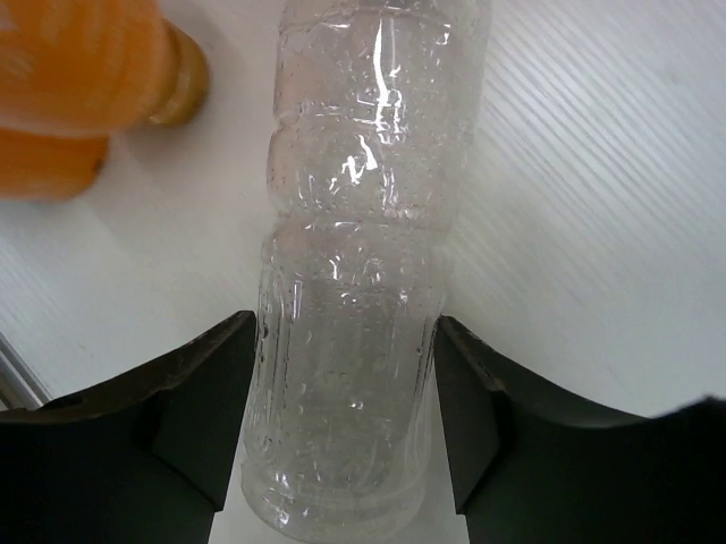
[request] how far is it point (363, 23) to the orange bottle at pixel (79, 68)
[reply] approx. 8.3cm
[request] From where this photo was taken, how far away is the orange bottle at pixel (79, 68)?
[reply] approx. 12.0cm
[request] Looking at this photo, what's the depth of point (363, 23)?
[reply] approx. 13.8cm
[request] How much distance separates the camera from point (51, 40)?
[reply] approx. 11.0cm
[request] Is point (39, 394) in excess of 10cm from the lens? (Y/N)
[reply] Y
[request] How far does point (230, 453) lie from the point of view of this shot?
[reply] approx. 12.3cm
